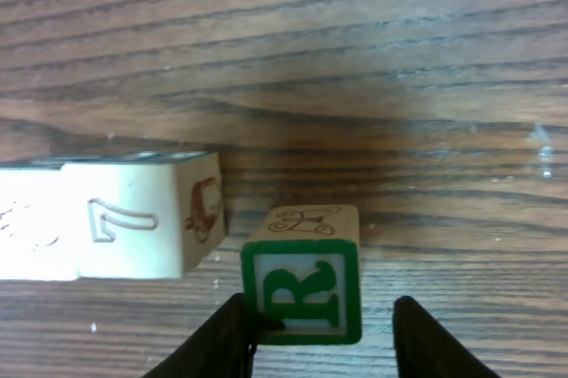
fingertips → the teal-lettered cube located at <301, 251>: 28 mm
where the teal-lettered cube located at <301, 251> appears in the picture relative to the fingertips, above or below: above
